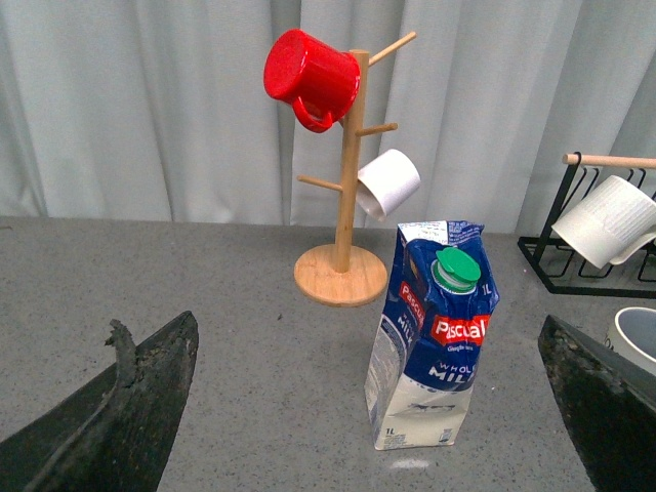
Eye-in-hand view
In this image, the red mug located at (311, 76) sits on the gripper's left.
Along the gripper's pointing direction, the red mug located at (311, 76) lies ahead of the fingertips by 32.2 centimetres.
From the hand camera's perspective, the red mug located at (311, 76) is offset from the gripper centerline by 2.0 centimetres up.
